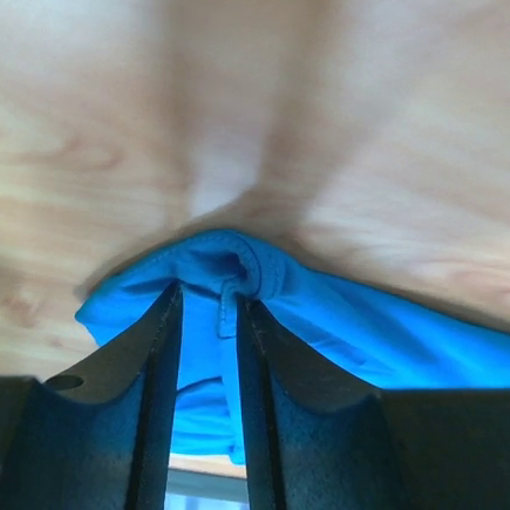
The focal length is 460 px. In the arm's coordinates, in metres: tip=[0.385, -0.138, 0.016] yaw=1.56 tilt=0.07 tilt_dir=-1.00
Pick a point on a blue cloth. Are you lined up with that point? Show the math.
Blue cloth: at (393, 342)
Going straight down, the gripper lands at: (208, 294)
Offset right in the image: about 0.063 m
Offset up in the image: about -0.014 m
Image right, in the arm's axes = (cos(yaw), sin(yaw)) = (cos(1.56), sin(1.56)) = (0.011, 1.000)
Image up, in the arm's axes = (-sin(yaw), cos(yaw)) = (-1.000, 0.011)
Move = offset right * image right + offset up * image up = 0.063 * (0.011, 1.000) + (-0.014) * (-1.000, 0.011) = (0.015, 0.063) m
New position = tip + move = (0.385, -0.138) + (0.015, 0.063) = (0.400, -0.075) m
Length of the move = sqrt(0.015^2 + 0.063^2) = 0.065 m
Lined up (within 0.02 m)? 0.065 >= 0.02, so no
